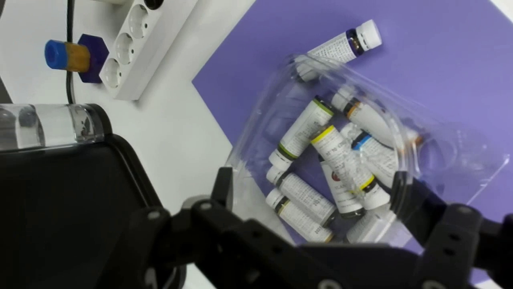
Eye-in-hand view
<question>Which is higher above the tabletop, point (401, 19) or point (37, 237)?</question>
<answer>Point (37, 237)</answer>
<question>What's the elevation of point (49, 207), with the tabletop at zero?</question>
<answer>5.2 inches</answer>
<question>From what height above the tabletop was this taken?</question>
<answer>11.3 inches</answer>
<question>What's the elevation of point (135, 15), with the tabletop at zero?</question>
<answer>1.4 inches</answer>
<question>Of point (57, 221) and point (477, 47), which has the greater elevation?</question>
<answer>Point (57, 221)</answer>
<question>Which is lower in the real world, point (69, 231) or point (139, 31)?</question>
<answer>Point (139, 31)</answer>
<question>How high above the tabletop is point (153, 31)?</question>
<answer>1.5 inches</answer>
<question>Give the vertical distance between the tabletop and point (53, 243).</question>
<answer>5.7 inches</answer>
